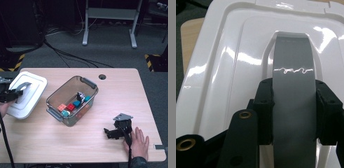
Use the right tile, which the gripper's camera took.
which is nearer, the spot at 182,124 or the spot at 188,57 spot at 182,124
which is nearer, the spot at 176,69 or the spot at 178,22 spot at 176,69
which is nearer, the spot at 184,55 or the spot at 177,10 spot at 184,55
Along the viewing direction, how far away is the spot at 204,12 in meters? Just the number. 1.417
